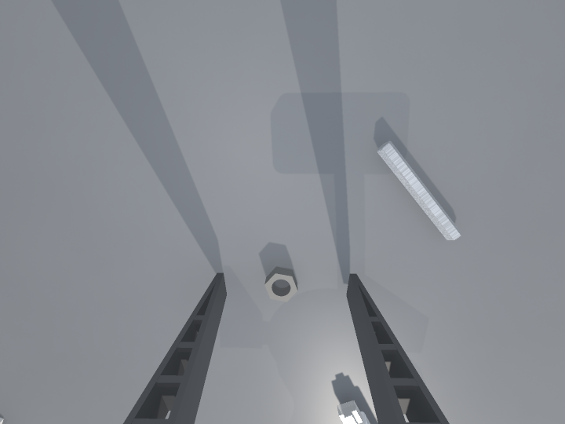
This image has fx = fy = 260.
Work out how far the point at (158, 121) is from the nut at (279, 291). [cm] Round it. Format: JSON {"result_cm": 11}
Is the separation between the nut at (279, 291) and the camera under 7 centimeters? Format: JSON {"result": false}
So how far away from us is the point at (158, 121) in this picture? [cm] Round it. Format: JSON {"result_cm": 13}
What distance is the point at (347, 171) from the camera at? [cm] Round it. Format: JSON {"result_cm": 13}
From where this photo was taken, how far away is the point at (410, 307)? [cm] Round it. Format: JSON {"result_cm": 15}
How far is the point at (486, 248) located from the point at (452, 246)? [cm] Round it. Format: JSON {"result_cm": 2}
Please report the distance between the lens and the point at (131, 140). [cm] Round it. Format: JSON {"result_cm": 13}
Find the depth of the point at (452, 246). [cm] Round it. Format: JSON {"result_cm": 14}
